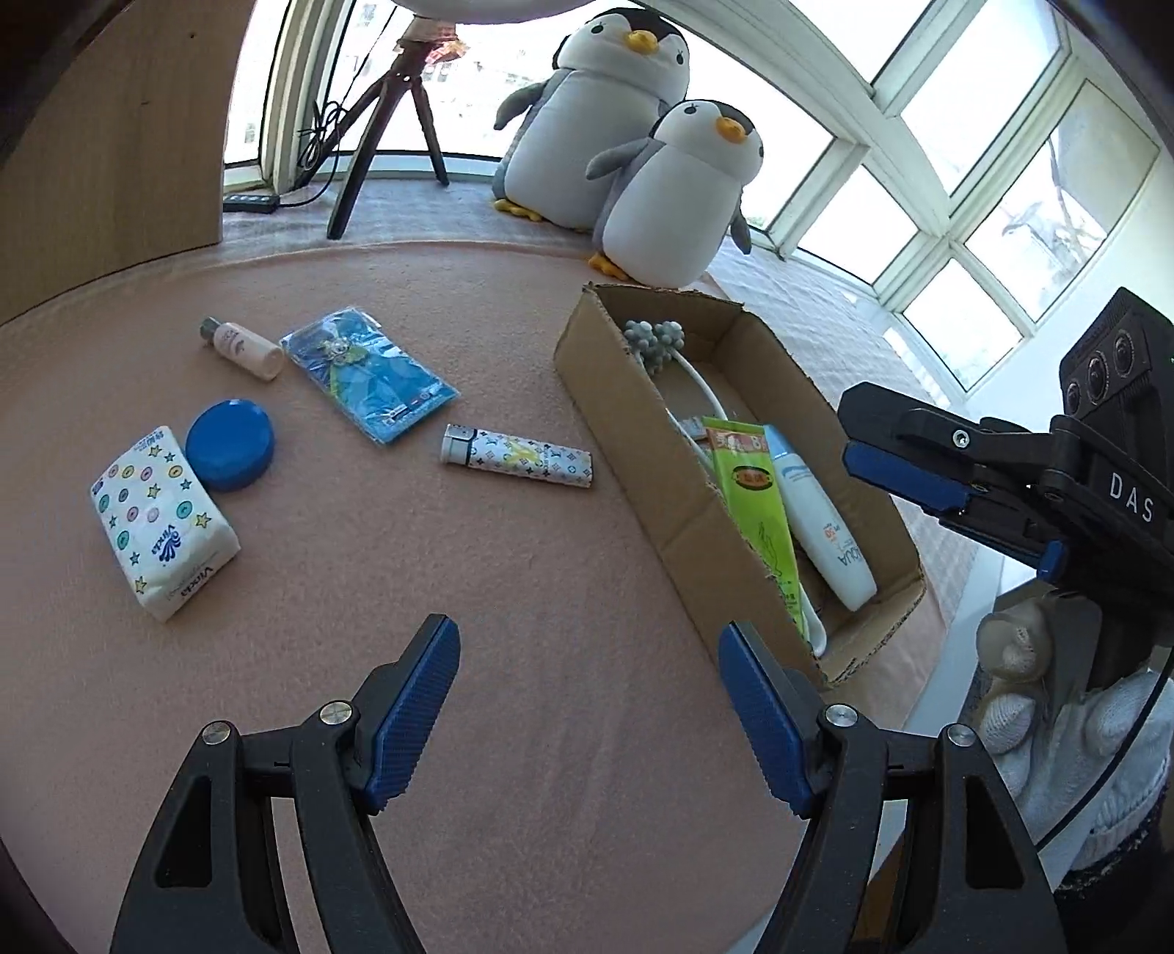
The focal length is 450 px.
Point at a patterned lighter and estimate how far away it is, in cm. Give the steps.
Position in the image: (518, 458)
Endpoints: (442, 442), (593, 472)
Span in pixels = √((593 − 442)² + (472 − 442)²) = 154 px
Actual span ≈ 8.2 cm
Depth = focal length × actual span / span in pixels = 450 × 8.2 / 154 = 24.0 cm
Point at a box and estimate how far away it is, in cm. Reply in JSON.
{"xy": [631, 411], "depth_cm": 23.6}
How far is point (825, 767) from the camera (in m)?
0.06
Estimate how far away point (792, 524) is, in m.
0.28
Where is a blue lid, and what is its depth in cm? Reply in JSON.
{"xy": [230, 443], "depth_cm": 16.4}
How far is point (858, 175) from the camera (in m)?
0.70
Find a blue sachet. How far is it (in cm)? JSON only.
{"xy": [370, 374], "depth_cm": 22.6}
